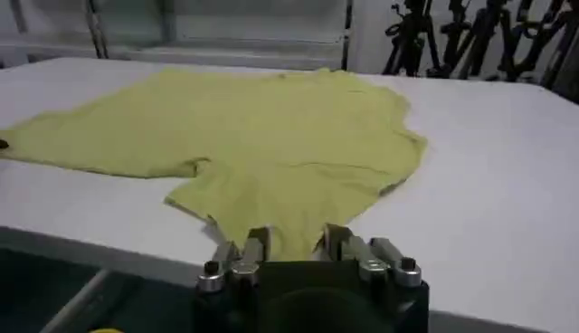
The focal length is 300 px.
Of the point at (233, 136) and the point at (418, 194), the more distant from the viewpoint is the point at (233, 136).
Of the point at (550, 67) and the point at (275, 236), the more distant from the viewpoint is the point at (550, 67).
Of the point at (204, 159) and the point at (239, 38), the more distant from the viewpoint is the point at (239, 38).
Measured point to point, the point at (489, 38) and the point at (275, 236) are 128.1 centimetres apart.
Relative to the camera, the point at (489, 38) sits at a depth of 110.6 centimetres.
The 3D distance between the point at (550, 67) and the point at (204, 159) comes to 127.7 centimetres.
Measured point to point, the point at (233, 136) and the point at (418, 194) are 22.5 centimetres apart.
